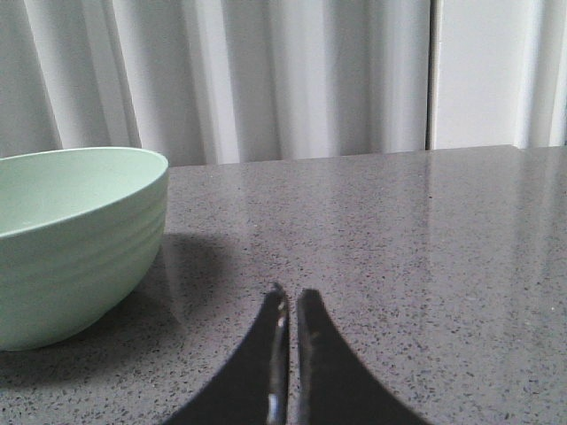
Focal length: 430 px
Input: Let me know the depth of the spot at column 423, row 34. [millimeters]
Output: Estimated at 608 millimeters.
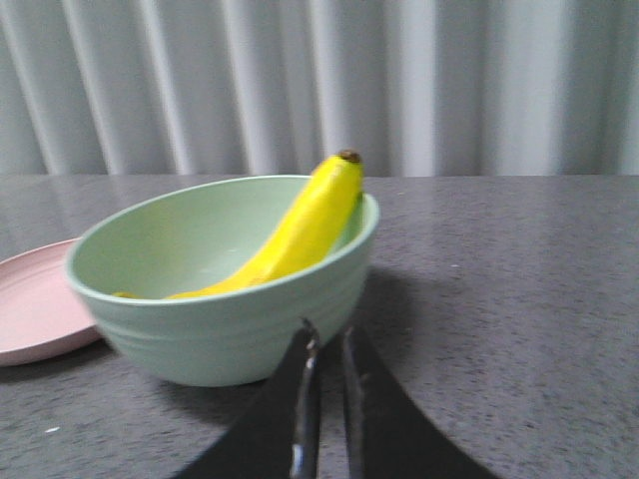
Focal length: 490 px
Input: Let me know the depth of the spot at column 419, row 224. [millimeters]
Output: Estimated at 526 millimeters.
